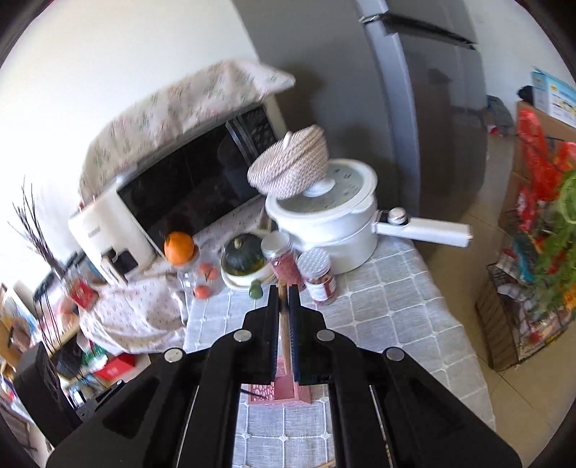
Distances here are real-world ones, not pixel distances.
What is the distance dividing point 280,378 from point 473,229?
1.017m

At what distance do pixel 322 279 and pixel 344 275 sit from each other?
0.110 m

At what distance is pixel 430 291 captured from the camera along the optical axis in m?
0.370

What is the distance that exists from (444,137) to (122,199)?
868 millimetres

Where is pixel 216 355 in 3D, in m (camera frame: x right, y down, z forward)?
(-0.023, 0.039, 0.065)

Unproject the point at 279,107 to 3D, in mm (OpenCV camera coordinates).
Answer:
(-20, -543, 806)

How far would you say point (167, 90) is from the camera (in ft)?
1.231

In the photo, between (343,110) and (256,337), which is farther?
(343,110)

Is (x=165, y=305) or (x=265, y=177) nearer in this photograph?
(x=265, y=177)

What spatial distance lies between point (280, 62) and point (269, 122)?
30.6cm

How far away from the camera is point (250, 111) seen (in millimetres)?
505

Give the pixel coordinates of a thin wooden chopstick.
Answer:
[284,335]

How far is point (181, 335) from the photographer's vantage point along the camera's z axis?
0.693m

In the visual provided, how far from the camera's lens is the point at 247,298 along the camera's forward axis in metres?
0.530

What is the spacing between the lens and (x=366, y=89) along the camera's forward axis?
0.415 metres

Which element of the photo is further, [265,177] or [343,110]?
[343,110]

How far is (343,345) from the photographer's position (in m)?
0.071

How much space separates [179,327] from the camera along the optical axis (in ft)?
2.287

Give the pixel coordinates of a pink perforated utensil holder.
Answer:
(288, 391)
